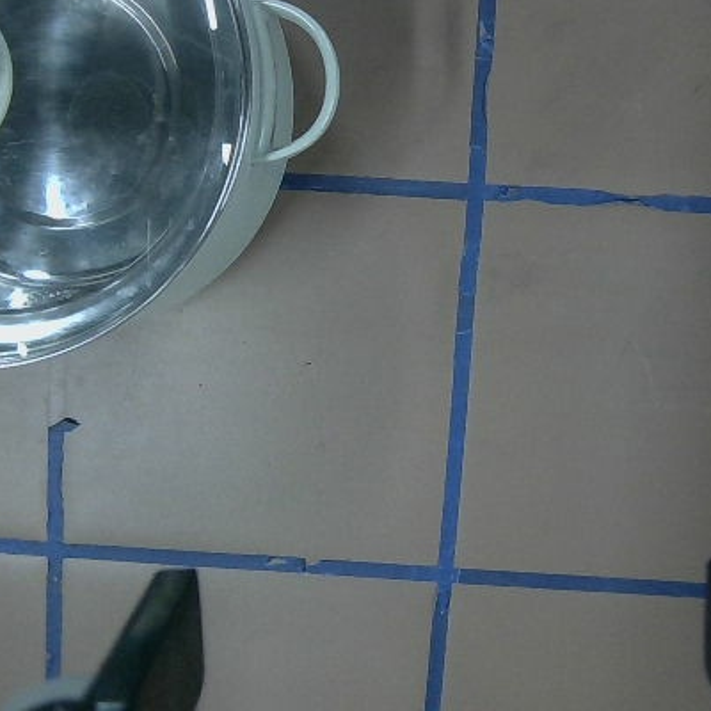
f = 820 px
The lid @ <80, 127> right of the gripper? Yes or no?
no
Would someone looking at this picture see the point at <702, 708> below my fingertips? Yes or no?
yes
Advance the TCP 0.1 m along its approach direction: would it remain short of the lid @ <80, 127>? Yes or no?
yes
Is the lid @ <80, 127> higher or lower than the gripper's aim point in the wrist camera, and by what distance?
up 0.11 m
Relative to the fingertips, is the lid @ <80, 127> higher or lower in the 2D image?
higher
